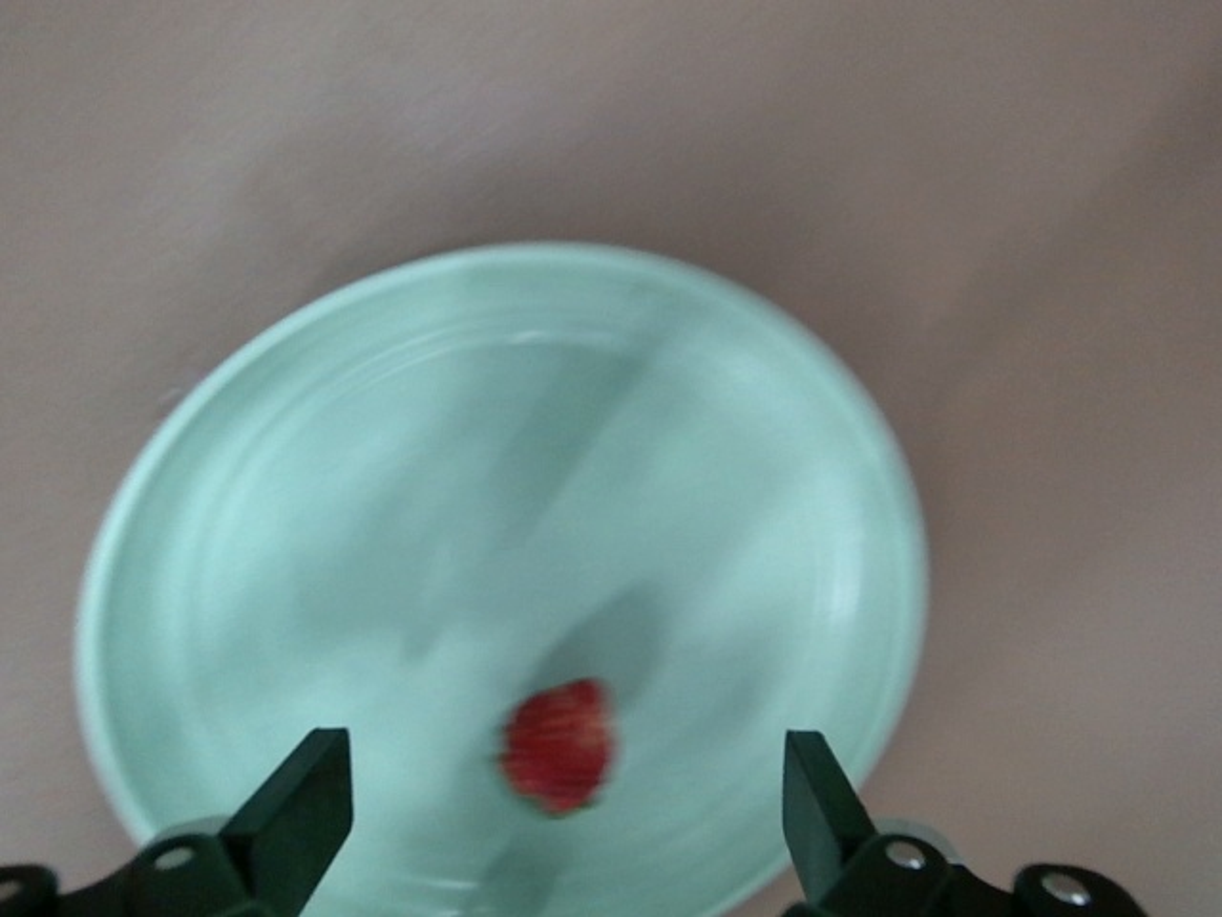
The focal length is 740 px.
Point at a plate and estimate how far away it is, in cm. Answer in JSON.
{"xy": [382, 478], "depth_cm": 17.7}
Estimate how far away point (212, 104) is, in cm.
15.2
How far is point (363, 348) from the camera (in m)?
0.161
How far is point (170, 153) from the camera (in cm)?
15.3
